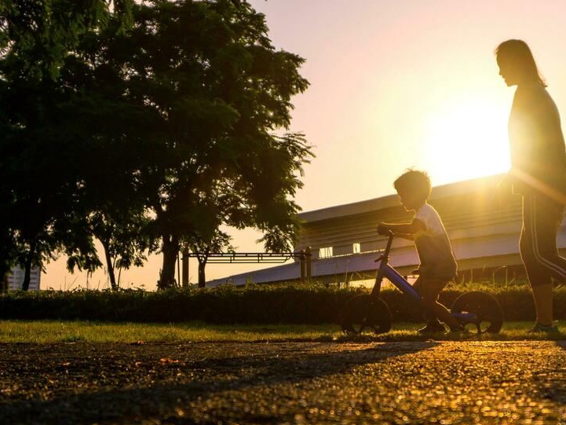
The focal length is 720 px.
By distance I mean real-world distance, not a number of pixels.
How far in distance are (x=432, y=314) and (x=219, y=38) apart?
19355 mm

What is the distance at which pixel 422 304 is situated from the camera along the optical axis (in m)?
7.37

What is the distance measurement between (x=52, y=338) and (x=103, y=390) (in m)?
4.58

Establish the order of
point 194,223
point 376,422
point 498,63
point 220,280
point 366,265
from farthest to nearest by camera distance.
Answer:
point 220,280
point 366,265
point 194,223
point 498,63
point 376,422

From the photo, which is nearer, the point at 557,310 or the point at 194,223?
the point at 557,310

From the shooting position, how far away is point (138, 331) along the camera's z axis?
8.63 m

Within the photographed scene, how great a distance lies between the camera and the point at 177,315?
1278cm

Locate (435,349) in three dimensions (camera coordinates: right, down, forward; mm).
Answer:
(1035, 933, 4799)

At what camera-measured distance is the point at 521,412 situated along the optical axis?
1961 millimetres

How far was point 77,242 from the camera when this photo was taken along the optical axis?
25973mm

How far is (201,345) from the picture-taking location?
578cm

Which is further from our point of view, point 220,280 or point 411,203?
point 220,280

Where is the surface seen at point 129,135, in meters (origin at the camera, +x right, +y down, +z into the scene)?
(-4.63, -2.30, 22.31)

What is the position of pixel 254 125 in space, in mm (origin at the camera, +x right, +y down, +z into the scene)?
(-953, -2960, 25113)

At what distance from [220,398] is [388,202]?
100 feet

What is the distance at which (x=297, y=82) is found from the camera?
27.1m

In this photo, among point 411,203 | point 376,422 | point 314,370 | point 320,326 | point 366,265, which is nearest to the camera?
point 376,422

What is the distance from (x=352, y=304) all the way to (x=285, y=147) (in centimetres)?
1778

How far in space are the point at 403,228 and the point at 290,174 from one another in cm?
1815

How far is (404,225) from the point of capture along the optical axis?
713 cm

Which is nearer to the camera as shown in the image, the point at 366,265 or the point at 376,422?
the point at 376,422

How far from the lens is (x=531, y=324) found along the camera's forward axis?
12370mm

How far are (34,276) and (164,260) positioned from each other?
3137cm
